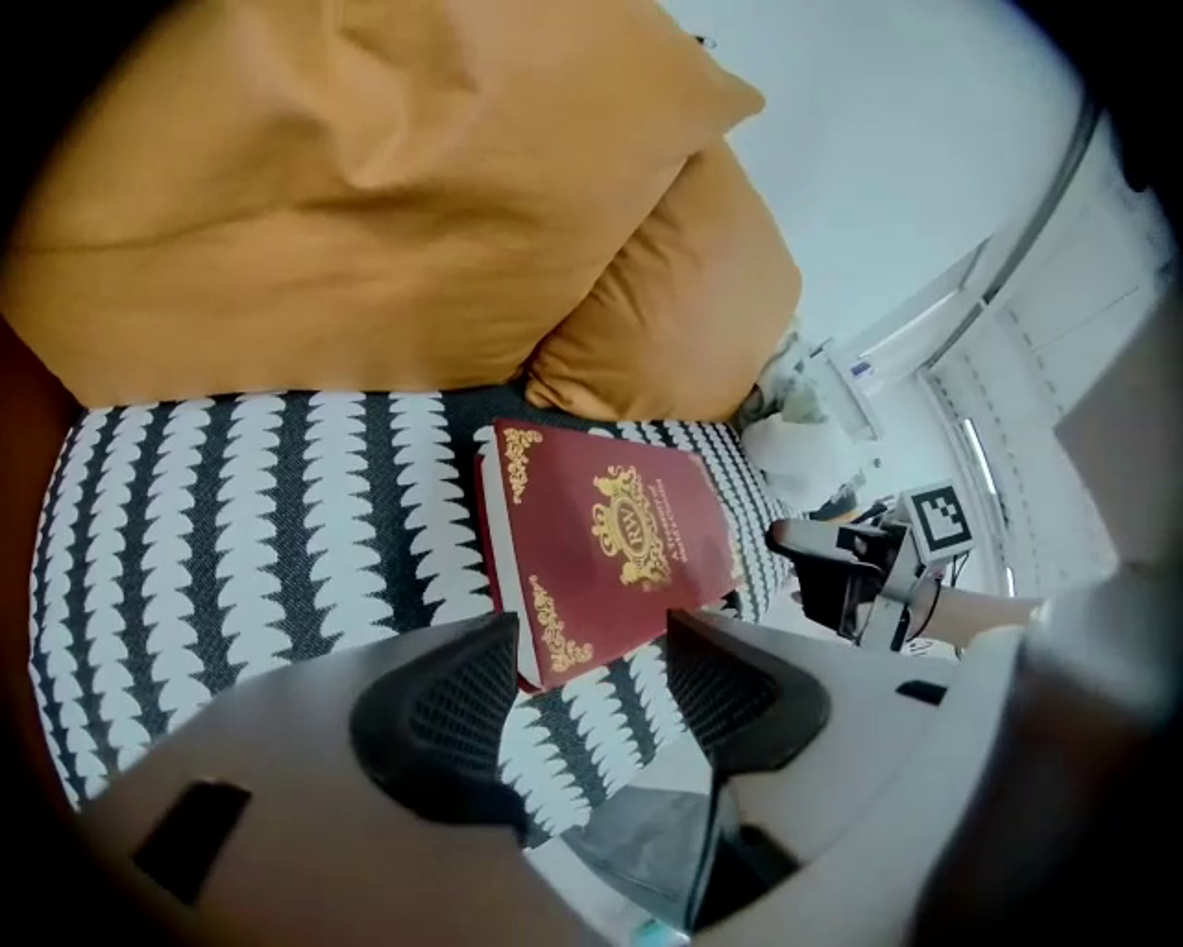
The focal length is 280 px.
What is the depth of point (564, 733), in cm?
20.2
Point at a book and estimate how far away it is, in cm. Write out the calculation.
Location: (605, 533)
Edges: (567, 429), (637, 643)
Apparent span = √((637 - 567)² + (643 - 429)²) = 225 px
Real span ≈ 16.6 cm
Depth = focal length × real span / apparent span = 280 × 16.6 / 225 = 20.7 cm
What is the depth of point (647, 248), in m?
0.203
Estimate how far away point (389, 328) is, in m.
0.148
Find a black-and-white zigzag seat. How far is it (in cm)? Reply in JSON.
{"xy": [355, 528], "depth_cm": 14.9}
